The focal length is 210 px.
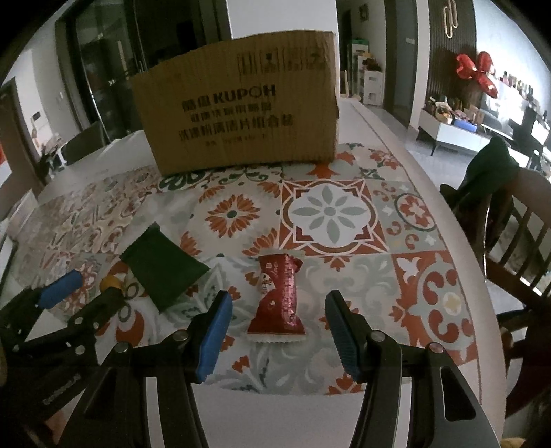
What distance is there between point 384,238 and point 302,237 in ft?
0.227

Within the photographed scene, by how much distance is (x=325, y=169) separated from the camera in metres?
0.229

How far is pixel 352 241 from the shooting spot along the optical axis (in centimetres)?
16.3

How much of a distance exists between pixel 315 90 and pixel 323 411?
9.93 inches

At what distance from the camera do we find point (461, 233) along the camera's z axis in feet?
0.489

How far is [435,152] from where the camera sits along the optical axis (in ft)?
5.362

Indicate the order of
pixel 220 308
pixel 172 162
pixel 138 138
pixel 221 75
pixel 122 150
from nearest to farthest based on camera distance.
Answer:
pixel 220 308 < pixel 221 75 < pixel 172 162 < pixel 122 150 < pixel 138 138

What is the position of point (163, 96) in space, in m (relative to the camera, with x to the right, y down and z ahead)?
(-0.126, -0.154, 0.169)

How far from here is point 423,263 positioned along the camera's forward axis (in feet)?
0.462

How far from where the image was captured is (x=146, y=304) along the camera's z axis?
142 mm

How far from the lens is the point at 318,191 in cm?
20.5

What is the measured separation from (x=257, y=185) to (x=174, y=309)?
14.8 cm

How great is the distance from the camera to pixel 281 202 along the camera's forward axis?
0.201m

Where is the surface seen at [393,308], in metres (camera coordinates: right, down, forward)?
(0.078, 0.048, 0.123)

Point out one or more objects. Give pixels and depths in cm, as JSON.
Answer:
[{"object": "cardboard box", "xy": [241, 114], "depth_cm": 19.1}, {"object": "dark green packet", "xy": [164, 269], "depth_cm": 15.0}]

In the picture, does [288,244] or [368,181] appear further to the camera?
[368,181]

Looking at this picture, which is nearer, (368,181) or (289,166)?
(368,181)
